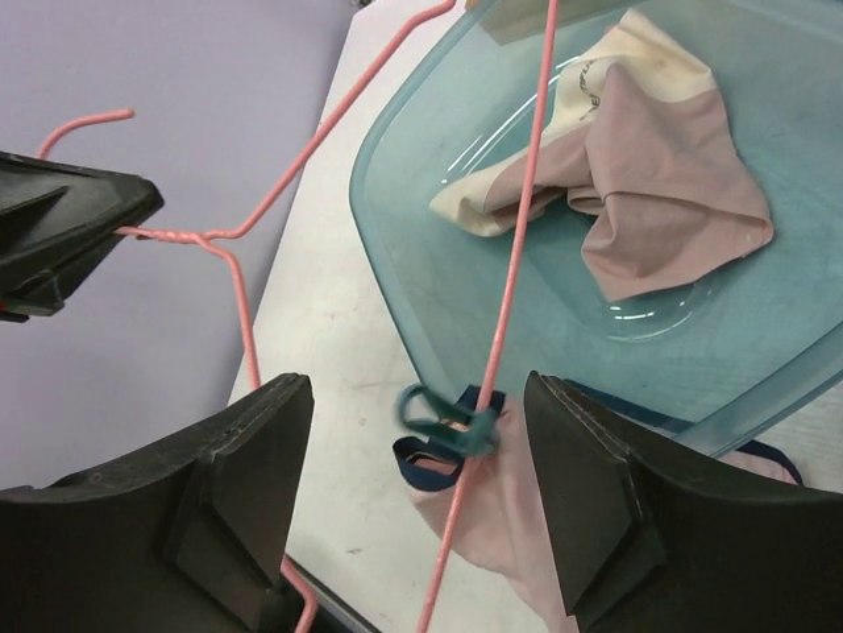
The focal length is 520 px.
left or right of the jaws: the small teal clothespin
=> right
Moving forward 1 inch along where it's aimed, does the hand stay short of the small teal clothespin?
=> no
